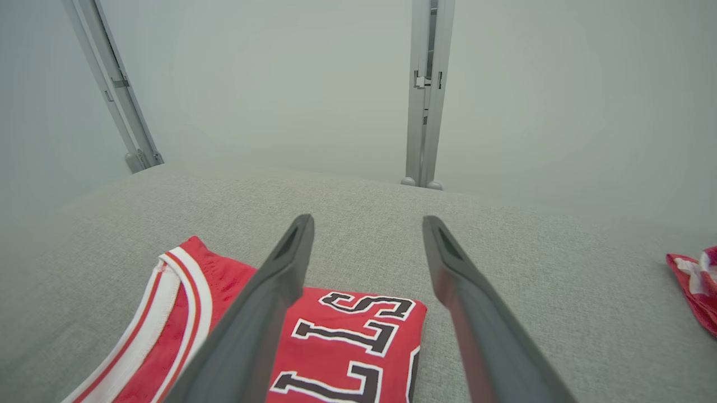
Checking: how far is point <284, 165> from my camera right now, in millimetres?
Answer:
857
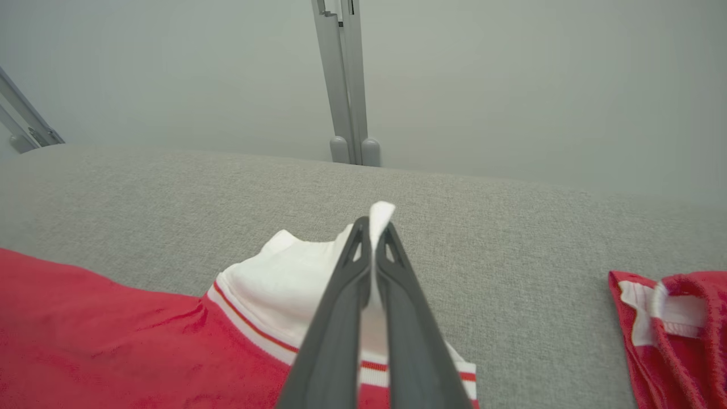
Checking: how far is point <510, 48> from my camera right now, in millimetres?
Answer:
433
